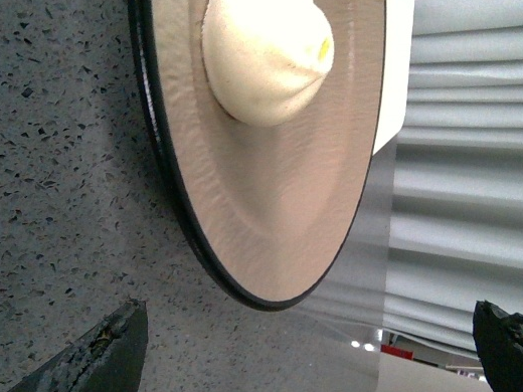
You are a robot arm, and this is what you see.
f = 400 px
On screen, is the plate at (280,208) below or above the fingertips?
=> above
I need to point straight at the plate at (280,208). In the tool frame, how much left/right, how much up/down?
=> left 0.3 cm / down 2.7 cm
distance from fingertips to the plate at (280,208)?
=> about 10.9 cm
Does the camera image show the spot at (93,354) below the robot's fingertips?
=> yes
